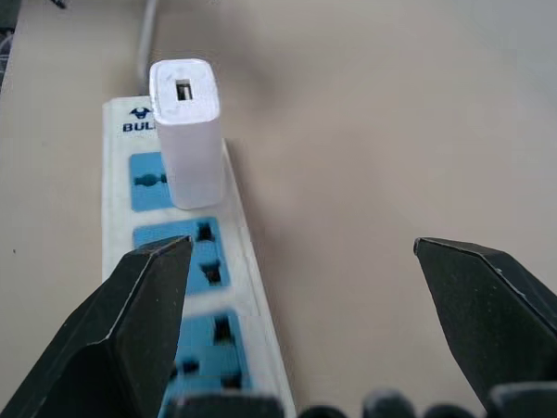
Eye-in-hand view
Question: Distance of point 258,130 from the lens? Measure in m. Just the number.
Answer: 0.25

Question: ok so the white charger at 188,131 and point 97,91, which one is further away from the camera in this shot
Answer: point 97,91

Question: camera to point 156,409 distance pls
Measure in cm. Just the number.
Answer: 7

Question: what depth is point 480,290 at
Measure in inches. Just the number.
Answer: 3

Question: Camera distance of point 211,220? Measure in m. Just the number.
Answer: 0.17

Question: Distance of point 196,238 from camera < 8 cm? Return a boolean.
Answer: False

